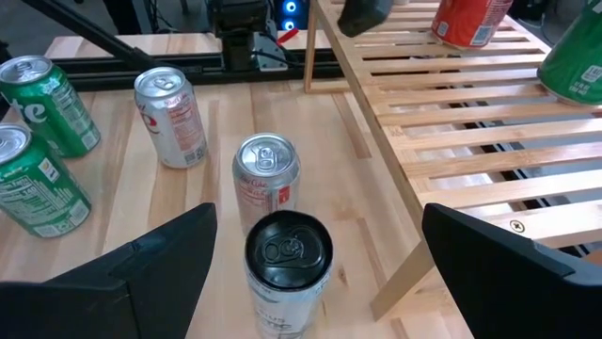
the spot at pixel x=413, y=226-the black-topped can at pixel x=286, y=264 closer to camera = The black-topped can at pixel x=286, y=264.
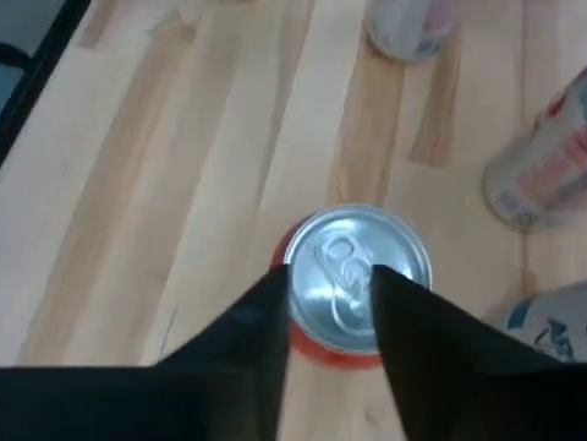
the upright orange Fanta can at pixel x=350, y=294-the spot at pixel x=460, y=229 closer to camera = The upright orange Fanta can at pixel x=350, y=294.
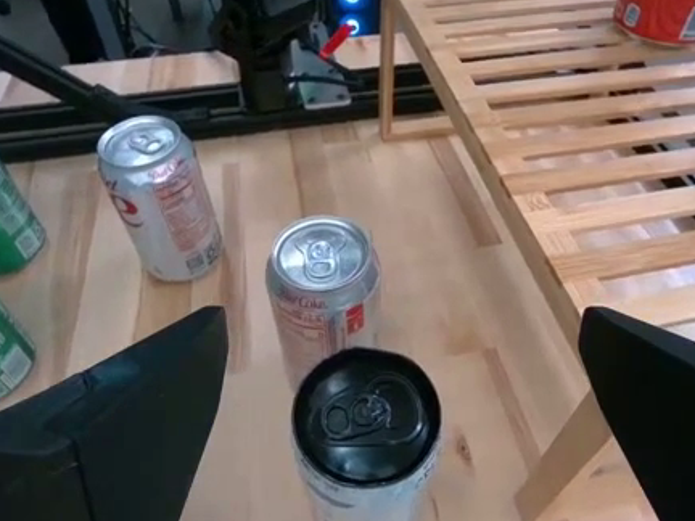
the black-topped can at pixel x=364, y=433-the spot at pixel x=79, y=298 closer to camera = The black-topped can at pixel x=364, y=433.
